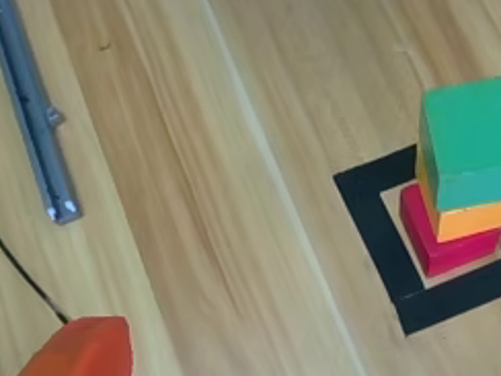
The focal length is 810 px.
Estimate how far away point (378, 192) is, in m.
0.456
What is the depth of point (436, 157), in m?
0.334
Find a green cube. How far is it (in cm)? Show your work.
Position in the image: (479, 153)
Endpoints: (466, 85), (486, 203)
Apparent span = √((486 - 466)² + (203 - 85)²) = 120 px
Actual span ≈ 5.2 cm
Distance = focal length · actual span / apparent span = 810 · 5.2 / 120 = 35.1 cm
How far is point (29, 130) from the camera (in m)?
0.467
